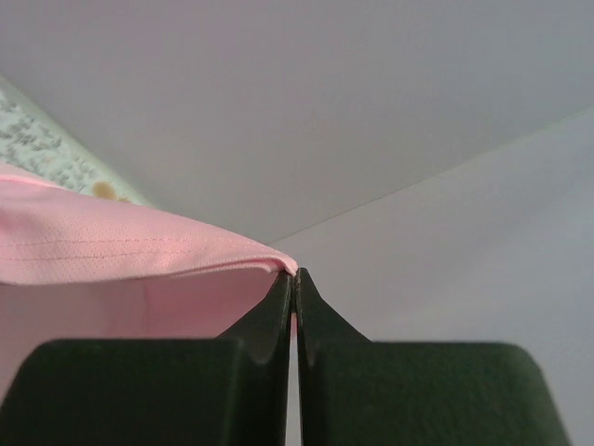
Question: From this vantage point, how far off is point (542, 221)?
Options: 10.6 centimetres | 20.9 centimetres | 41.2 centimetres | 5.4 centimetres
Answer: 41.2 centimetres

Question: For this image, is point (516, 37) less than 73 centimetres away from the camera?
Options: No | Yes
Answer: Yes

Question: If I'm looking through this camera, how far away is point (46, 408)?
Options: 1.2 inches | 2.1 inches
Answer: 1.2 inches

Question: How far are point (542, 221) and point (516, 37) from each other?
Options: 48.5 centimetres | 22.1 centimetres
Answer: 22.1 centimetres

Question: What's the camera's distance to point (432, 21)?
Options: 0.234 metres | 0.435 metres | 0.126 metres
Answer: 0.435 metres

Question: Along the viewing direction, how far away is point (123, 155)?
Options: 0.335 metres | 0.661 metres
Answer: 0.661 metres

